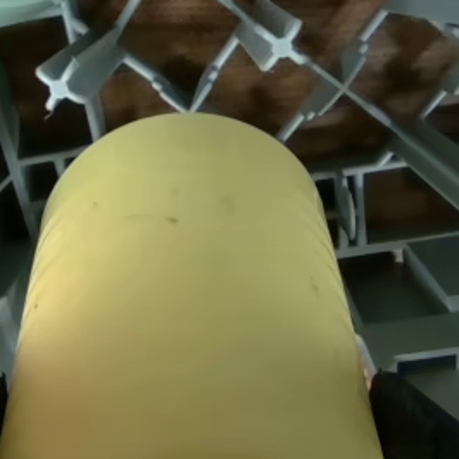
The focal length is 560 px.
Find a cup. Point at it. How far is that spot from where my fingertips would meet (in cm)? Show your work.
Where the fingertips would meet: at (182, 399), depth: about 9.5 cm
Cup: at (183, 264), depth: about 8.6 cm
Ahead = object depth - fingertip depth = 8.6 - 9.5 = -0.9 cm
Right of the fingertips: about 0.0 cm
Down from the fingertips: about -2.4 cm
Straight-line distance = sqrt(ahead^2 + right^2 + down^2) = sqrt((-0.9)^2 + 0.0^2 + (-2.4)^2) = 2.6 cm
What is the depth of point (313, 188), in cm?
11.5
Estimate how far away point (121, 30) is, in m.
0.20
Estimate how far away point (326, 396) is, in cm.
7.7
